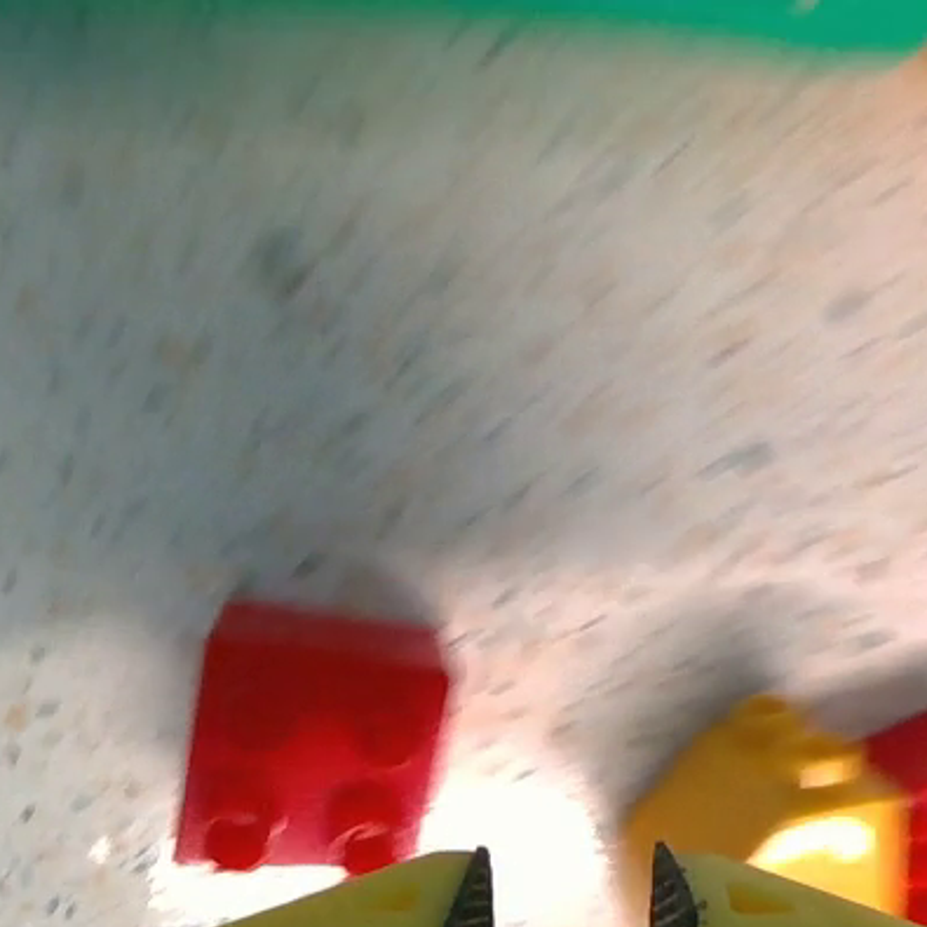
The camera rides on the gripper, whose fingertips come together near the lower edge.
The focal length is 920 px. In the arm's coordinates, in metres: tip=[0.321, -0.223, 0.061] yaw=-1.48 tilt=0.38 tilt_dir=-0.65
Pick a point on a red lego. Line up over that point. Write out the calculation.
Red lego: at (317, 705)
Going straight down, the gripper lands at: (492, 725)
Gap right in the image ≈ -0.025 m
Gap up in the image ≈ 0.012 m
Image right, in the arm's axes = (cos(yaw), sin(yaw)) = (cos(-1.48), sin(-1.48)) = (0.091, -0.996)
Image up, in the arm's axes = (-sin(yaw), cos(yaw)) = (0.996, 0.091)
Move = gap right × image right + gap up × image up = -0.025 × (0.091, -0.996) + 0.012 × (0.996, 0.091) = (0.010, 0.026) m
New position = tip + move = (0.321, -0.223) + (0.010, 0.026) = (0.331, -0.197) m
Distance to move = √(0.010² + 0.026²) = 0.028 m
Lined up before moving (within 0.02 m)? 0.028 ≥ 0.02, so no
